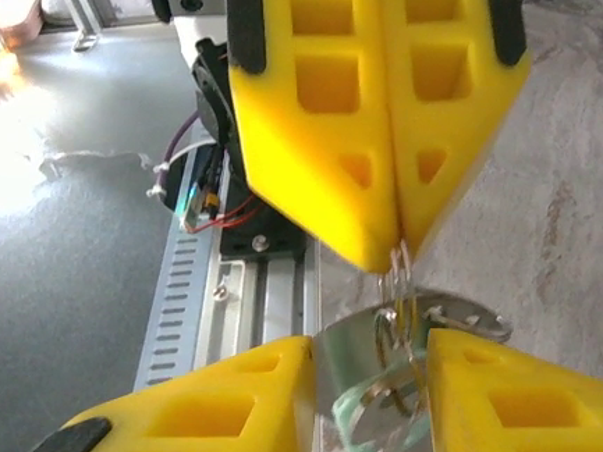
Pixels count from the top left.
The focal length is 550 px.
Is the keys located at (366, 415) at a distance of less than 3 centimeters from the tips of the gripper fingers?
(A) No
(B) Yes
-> (B)
